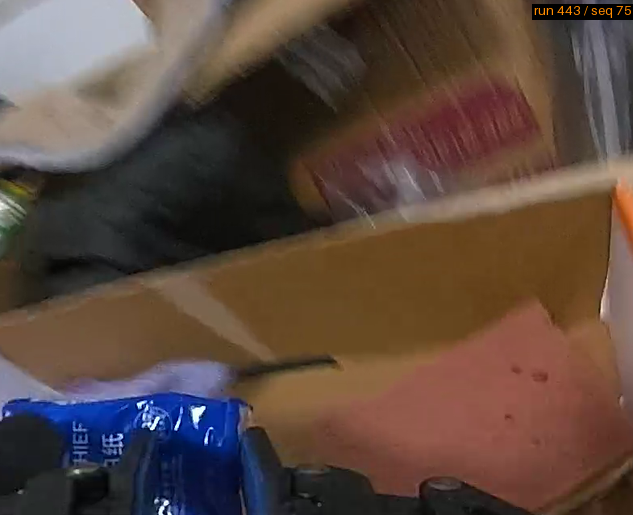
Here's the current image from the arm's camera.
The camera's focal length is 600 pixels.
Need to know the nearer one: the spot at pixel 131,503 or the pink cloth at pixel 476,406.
The spot at pixel 131,503.
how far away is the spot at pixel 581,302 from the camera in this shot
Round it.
22 cm.
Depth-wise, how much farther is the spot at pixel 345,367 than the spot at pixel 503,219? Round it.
6 cm.
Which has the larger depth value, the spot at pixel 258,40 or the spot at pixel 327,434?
The spot at pixel 258,40.
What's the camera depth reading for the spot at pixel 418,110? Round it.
36 cm.
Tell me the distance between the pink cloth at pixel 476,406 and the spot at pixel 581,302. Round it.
6 cm.
